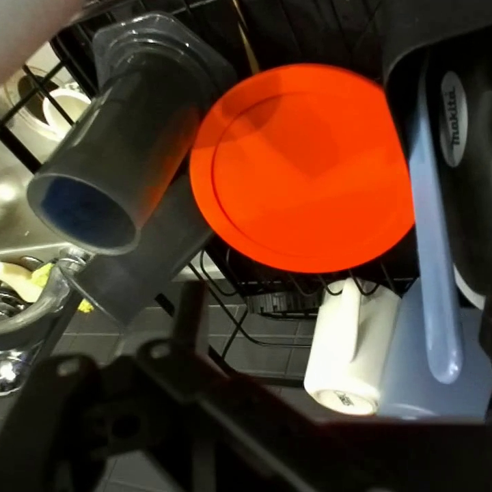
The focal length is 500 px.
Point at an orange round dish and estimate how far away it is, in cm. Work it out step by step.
Position in the image: (303, 171)
Endpoints: (266, 70), (329, 273)
Apparent span = sqrt((329 - 266)**2 + (273 - 70)**2) = 213 px
Actual span ~ 15.0 cm
Depth = focal length * actual span / apparent span = 500 * 15.0 / 213 = 35.2 cm
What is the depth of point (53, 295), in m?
0.64
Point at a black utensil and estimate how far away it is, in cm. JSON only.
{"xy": [484, 178], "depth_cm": 18.9}
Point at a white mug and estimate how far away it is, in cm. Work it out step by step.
Position in the image: (343, 348)
Endpoints: (313, 339), (388, 354)
Apparent span = sqrt((388 - 313)**2 + (354 - 339)**2) = 76 px
Actual span ~ 6.9 cm
Depth = focal length * actual span / apparent span = 500 * 6.9 / 76 = 45.4 cm
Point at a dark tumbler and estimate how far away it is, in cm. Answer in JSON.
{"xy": [98, 164], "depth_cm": 25.8}
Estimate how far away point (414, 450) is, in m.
0.09
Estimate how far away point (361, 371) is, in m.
0.42
